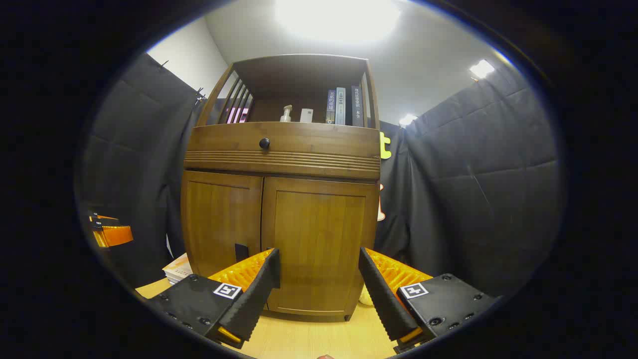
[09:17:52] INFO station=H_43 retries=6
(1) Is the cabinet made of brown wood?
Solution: Yes, it looks like brown wood.
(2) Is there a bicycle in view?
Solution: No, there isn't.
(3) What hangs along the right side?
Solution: It is a dark curtain or sheet of fabric.
(4) How far is it from the surface at (347, 182) over to the pump bottle at (286, 113)?
Solution: 439 mm.
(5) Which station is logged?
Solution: H_43
